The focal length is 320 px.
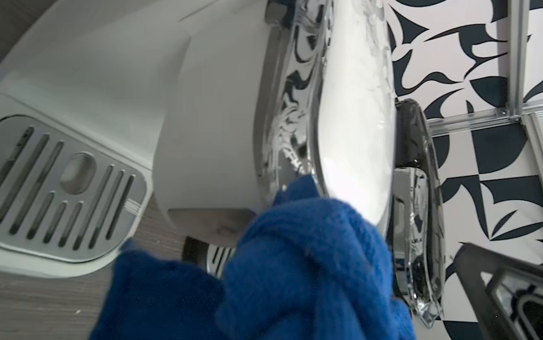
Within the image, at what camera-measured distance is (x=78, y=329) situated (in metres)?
0.262

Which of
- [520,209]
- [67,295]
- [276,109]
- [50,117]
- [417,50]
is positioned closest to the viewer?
[276,109]

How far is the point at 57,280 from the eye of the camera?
252 mm

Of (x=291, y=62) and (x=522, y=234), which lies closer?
(x=291, y=62)

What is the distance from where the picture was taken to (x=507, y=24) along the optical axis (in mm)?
556

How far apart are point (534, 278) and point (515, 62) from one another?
0.680 m

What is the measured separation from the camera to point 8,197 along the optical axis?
0.715 feet

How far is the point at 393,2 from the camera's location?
0.566m

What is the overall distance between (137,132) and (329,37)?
0.193m

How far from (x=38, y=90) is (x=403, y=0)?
585 mm

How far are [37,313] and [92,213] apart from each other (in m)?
0.062

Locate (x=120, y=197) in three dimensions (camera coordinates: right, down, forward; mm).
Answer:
(-113, 18, 269)

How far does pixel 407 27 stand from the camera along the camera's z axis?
0.611 meters

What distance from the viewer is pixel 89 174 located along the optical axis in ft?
0.830

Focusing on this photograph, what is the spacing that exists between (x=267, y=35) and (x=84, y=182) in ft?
0.641

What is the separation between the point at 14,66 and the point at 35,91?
0.017 m

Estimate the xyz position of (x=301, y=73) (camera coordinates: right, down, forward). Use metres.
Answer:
(0.010, -0.029, 0.097)

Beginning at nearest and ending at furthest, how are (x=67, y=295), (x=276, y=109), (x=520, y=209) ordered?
(x=276, y=109), (x=67, y=295), (x=520, y=209)

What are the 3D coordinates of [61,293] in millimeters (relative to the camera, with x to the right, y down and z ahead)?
(-140, 76, 254)

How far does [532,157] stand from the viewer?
722 mm

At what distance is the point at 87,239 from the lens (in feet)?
0.814

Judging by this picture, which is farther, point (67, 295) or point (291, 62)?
point (67, 295)

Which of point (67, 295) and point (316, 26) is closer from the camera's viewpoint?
point (316, 26)
